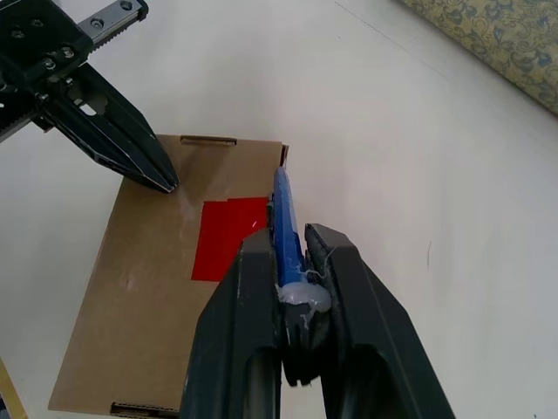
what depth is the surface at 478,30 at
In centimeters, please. 29.5
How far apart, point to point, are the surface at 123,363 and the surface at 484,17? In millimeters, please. 365
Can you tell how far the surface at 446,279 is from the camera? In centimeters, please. 23.0
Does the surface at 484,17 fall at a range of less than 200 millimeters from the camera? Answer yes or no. No.
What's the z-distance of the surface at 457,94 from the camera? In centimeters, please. 30.0
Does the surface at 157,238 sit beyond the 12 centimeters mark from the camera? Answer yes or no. Yes.
